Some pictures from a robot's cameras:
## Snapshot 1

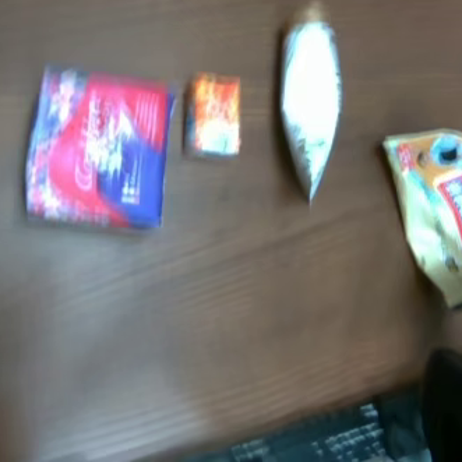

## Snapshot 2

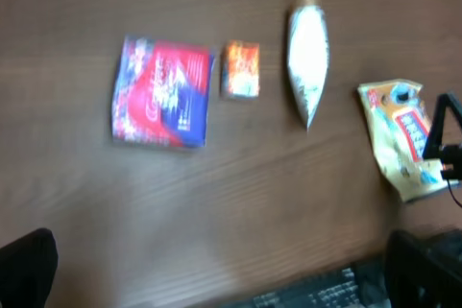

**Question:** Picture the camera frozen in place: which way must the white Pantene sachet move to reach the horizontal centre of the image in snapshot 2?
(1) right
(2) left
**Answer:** (2) left

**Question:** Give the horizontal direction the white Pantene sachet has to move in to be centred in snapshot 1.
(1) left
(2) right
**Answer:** (1) left

